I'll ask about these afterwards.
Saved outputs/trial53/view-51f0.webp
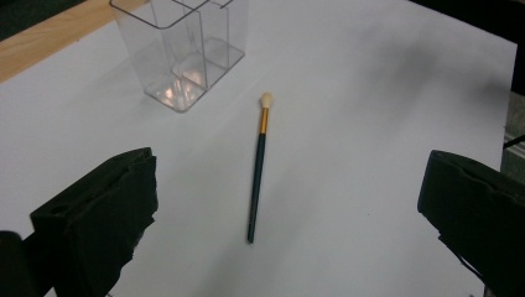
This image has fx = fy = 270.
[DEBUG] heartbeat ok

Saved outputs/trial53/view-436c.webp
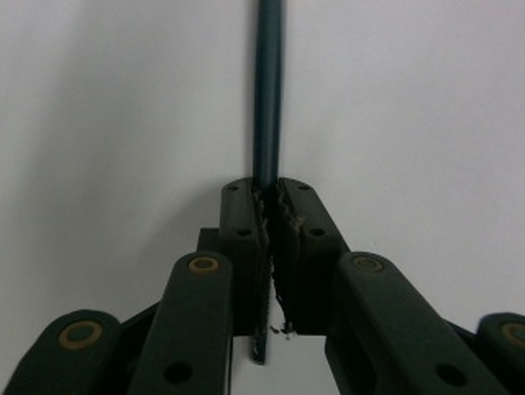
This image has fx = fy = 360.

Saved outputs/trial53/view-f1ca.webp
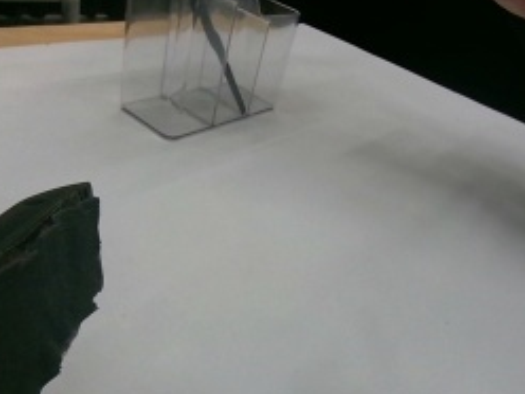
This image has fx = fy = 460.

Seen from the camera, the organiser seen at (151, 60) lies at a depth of 12.2 inches.
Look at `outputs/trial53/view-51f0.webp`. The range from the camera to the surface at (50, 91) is 11.4 inches.
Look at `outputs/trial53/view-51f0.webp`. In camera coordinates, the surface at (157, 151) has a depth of 10.3 inches.
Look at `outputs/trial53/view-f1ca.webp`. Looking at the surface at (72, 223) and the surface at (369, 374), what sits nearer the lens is the surface at (72, 223).
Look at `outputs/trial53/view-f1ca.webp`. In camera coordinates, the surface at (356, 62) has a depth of 23.4 inches.
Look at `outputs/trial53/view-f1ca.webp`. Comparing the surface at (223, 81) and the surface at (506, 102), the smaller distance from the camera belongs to the surface at (223, 81).
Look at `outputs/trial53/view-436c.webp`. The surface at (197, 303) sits 2.3 inches from the camera.
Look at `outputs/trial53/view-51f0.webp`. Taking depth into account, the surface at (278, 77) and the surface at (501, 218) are 11.5 inches apart.
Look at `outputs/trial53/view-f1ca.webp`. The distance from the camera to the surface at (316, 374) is 7.8 inches.
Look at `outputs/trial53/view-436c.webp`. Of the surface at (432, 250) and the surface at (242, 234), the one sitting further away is the surface at (432, 250).
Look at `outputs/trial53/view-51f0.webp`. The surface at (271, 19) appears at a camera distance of 15.6 inches.
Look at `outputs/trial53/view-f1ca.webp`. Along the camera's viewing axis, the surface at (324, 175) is 13.3 inches out.
